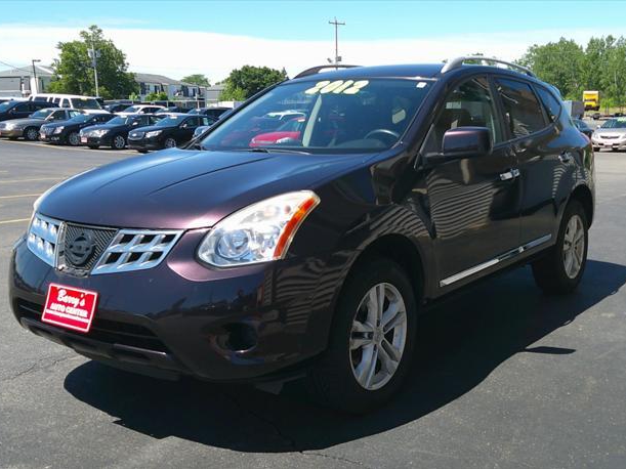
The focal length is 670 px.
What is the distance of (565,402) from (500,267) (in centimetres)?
111

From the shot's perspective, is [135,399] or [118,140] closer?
[135,399]

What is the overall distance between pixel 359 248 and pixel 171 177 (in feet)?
3.29

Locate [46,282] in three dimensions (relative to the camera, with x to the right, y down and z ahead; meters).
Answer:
(-1.22, 0.22, 3.07)

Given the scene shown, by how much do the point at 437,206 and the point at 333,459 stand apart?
4.95 feet

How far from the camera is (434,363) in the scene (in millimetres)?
4136

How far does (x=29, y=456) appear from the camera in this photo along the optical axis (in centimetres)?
295

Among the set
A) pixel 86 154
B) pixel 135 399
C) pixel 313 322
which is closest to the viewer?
pixel 313 322

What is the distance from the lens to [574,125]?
579 centimetres

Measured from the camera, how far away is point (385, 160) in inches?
136

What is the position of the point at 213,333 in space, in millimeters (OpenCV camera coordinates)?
(-408, 406, 2750)

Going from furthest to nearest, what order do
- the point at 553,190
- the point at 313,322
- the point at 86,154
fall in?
the point at 86,154
the point at 553,190
the point at 313,322

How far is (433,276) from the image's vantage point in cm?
371

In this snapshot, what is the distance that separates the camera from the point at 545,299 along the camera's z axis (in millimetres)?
5596

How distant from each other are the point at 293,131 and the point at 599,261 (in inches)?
172

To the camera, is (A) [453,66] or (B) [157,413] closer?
(B) [157,413]

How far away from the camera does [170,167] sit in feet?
11.7

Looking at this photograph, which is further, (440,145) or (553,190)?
(553,190)

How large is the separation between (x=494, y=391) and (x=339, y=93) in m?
2.06

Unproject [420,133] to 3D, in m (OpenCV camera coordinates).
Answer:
(0.60, -0.56, 3.74)

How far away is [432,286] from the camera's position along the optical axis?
3.71m

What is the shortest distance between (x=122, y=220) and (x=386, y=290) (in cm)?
134

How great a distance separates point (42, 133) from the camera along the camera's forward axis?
28.8 m
